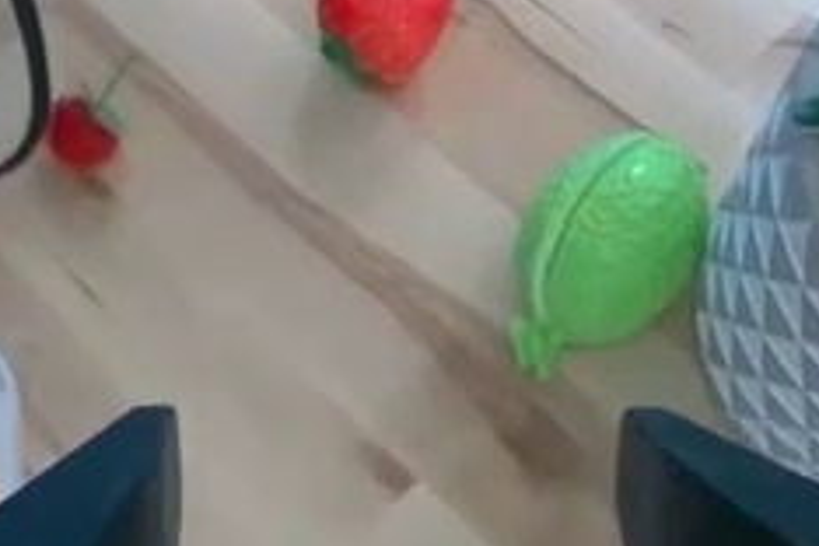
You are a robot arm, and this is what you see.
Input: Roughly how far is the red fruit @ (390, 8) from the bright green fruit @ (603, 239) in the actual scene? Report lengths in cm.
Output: 10.8 centimetres
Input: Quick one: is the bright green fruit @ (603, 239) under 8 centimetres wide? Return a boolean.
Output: true
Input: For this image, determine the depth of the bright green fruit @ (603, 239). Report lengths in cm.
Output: 34.3 centimetres
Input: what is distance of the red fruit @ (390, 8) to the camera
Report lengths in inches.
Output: 15.1 inches
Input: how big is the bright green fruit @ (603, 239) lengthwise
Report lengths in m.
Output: 0.080 metres
